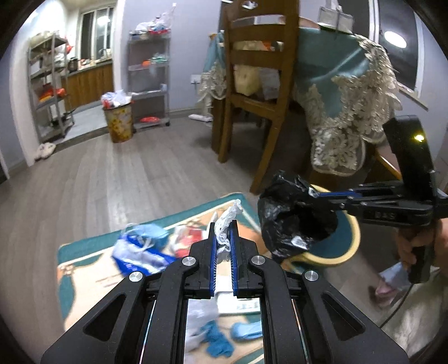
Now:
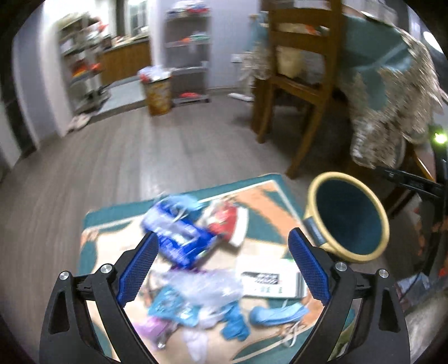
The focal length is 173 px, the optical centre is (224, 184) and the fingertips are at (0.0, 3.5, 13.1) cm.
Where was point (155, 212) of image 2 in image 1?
[124, 243]
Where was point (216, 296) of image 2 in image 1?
[192, 318]
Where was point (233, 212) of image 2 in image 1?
[199, 237]
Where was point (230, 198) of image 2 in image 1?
[194, 223]
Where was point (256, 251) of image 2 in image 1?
[227, 271]
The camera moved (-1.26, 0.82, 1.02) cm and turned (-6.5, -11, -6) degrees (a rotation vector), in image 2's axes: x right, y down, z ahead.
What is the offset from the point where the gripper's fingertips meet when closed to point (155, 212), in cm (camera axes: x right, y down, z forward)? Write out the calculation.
Same point in image 1: (124, 243)
Lens distortion: too large to triangulate
Depth ≈ 29.2 cm
Right of the camera ≈ -12.5 cm
Down from the camera ≈ 4.9 cm
Offset = (right, down, depth) - fingertips = (-12.5, 4.9, 29.2) - (0.0, 3.5, 13.1) = (-12.5, 1.4, 16.1) cm
Between the fingers? no
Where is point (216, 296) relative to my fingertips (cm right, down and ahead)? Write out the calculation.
Same point in image 1: (192, 318)
Lens distortion: too large to triangulate
Depth ≈ 18.3 cm
Right of the camera ≈ -1.0 cm
Down from the camera ≈ 13.9 cm
Offset = (right, down, depth) - fingertips = (-1.0, 13.9, 18.3) - (0.0, 3.5, 13.1) = (-1.0, 10.4, 5.2) cm
Between the fingers? no
